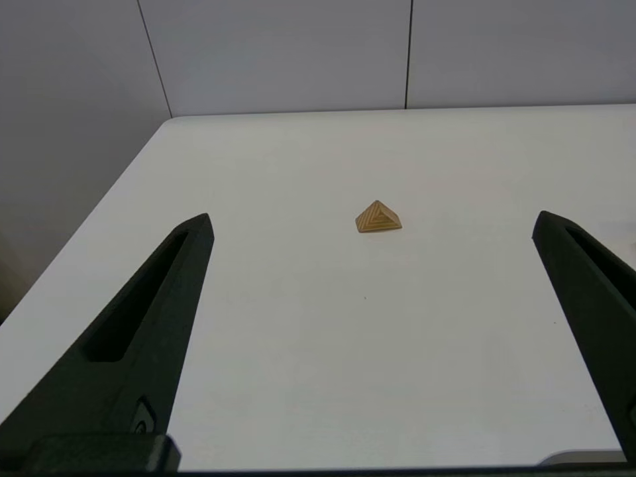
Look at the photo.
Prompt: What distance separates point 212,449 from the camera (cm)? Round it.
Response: 29 centimetres

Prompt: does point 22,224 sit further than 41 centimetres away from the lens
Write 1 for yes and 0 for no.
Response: 1

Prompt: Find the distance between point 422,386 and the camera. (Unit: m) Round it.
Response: 0.31 metres

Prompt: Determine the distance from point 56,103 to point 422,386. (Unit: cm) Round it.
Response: 75 centimetres

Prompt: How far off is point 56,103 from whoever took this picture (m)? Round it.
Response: 0.75 metres

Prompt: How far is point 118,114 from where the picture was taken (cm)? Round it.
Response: 75 centimetres

